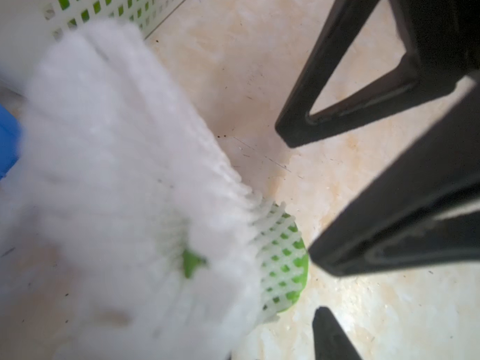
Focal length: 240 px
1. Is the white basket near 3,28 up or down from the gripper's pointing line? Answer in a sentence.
In the gripper frame, the vertical direction toward the white basket near 3,28 is up.
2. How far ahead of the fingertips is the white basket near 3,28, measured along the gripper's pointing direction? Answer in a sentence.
The along-axis distance from the fingertips to the white basket near 3,28 works out to 7.9 cm.
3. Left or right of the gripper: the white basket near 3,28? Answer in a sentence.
Relative to the gripper, the white basket near 3,28 is on the left.
